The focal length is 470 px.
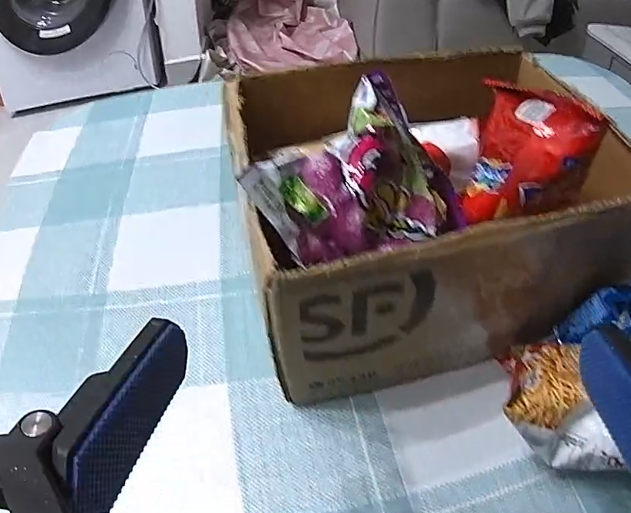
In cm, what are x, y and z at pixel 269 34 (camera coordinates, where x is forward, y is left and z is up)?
(202.9, 23.7, 101.8)

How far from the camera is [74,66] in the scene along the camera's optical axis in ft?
5.376

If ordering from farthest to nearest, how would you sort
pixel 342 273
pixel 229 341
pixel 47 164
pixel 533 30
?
1. pixel 533 30
2. pixel 47 164
3. pixel 229 341
4. pixel 342 273

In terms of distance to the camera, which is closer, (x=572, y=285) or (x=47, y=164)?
(x=572, y=285)

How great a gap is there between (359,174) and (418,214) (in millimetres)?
44

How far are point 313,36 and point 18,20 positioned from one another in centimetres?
130.9

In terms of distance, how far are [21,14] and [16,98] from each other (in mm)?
416

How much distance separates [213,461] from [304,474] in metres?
0.055

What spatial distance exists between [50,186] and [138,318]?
0.227 meters

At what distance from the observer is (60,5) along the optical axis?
1460 mm

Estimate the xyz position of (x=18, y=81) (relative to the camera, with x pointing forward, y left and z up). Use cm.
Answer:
(163.0, 130.4, 67.3)

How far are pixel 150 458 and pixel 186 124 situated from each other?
0.385m

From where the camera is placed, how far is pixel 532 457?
25.2 centimetres

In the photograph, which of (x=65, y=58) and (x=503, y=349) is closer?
(x=503, y=349)

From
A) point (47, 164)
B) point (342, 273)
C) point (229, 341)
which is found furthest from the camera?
point (47, 164)

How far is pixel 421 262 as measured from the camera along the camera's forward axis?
0.663ft

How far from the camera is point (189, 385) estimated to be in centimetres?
30.1

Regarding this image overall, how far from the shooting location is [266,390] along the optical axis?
299 millimetres

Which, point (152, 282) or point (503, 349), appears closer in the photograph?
point (503, 349)

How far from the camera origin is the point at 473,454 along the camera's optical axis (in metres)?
0.260

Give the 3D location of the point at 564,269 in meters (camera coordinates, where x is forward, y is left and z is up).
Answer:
(0.233, -0.135, -0.010)

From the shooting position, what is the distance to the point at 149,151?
1.612 ft

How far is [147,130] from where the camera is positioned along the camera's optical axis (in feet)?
1.716
